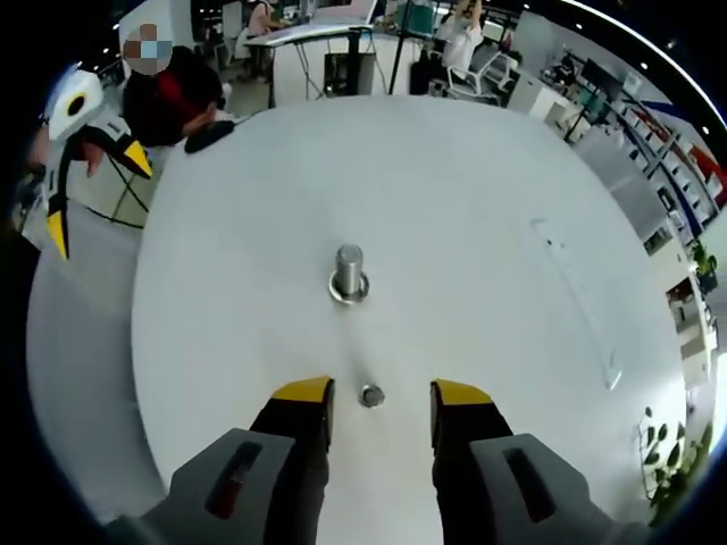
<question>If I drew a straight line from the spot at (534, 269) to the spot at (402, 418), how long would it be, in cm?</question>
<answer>~24.9 cm</answer>
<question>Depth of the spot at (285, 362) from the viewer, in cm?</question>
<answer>~19.5 cm</answer>
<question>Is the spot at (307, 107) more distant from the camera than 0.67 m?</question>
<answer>No</answer>
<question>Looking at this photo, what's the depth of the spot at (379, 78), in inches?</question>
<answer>~56.5 in</answer>
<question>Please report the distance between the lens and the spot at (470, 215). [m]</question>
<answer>~0.299 m</answer>
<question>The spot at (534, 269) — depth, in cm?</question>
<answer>~27.1 cm</answer>
